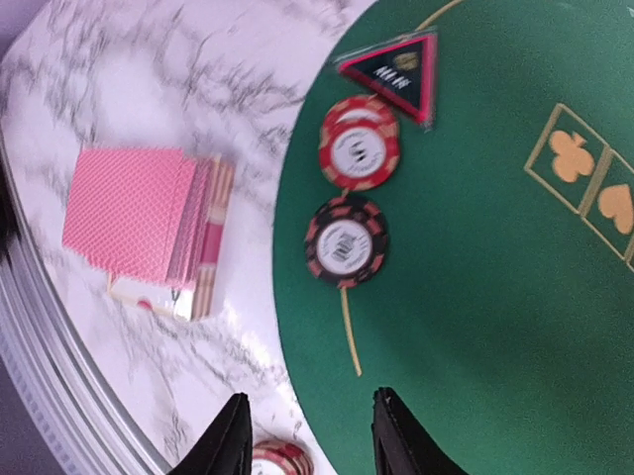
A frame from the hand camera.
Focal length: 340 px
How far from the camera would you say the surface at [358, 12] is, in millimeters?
around 191 millimeters
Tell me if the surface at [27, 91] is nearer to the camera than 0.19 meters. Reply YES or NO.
NO
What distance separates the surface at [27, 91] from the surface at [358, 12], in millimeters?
around 340 millimeters
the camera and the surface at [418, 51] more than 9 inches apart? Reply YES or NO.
NO
